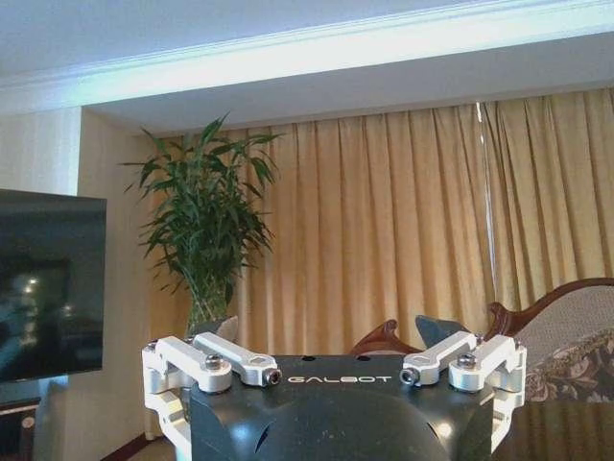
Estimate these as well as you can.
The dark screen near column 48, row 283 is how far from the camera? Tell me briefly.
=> Estimated at 1.92 meters.
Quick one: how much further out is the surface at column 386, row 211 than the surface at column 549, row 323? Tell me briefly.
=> Close to 0.78 meters.
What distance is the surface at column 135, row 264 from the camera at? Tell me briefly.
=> 2.74 meters or so.
